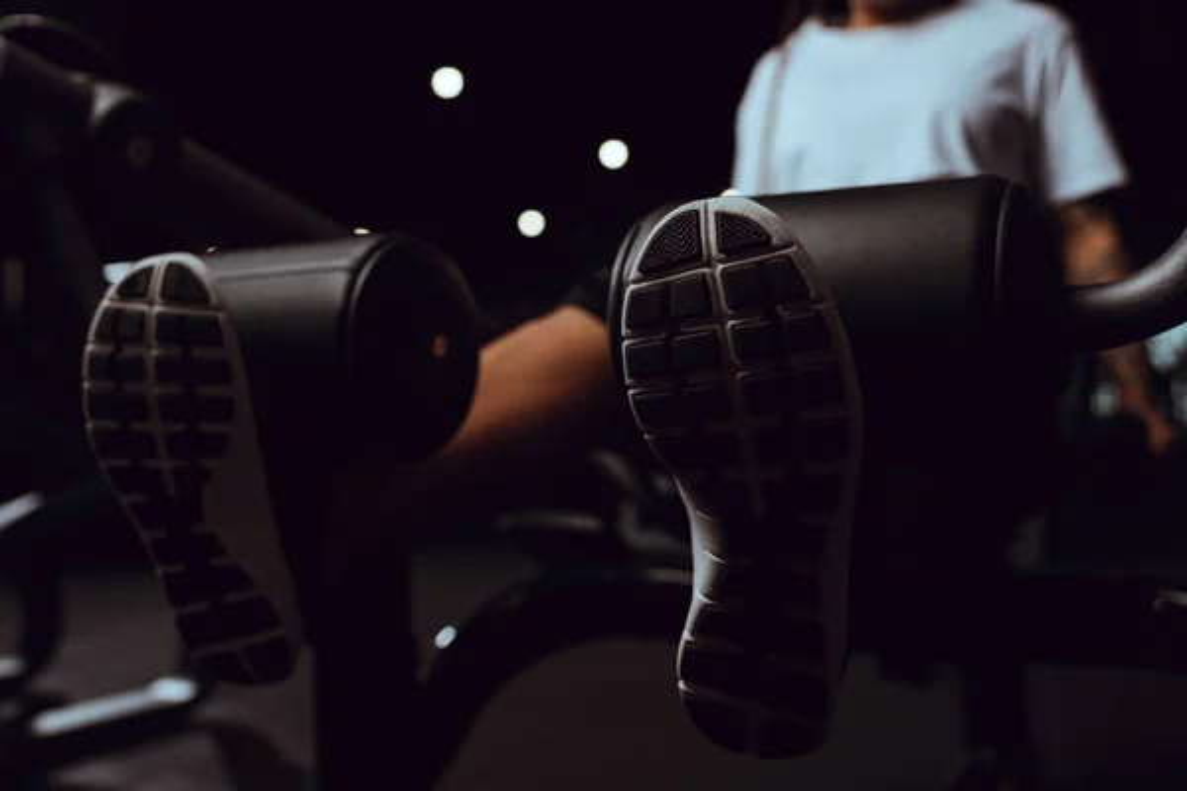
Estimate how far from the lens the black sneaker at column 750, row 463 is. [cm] 82 cm or so.
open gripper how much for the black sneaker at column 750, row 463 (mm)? Close to 90 mm.
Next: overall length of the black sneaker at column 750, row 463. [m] I make the black sneaker at column 750, row 463 about 0.28 m.
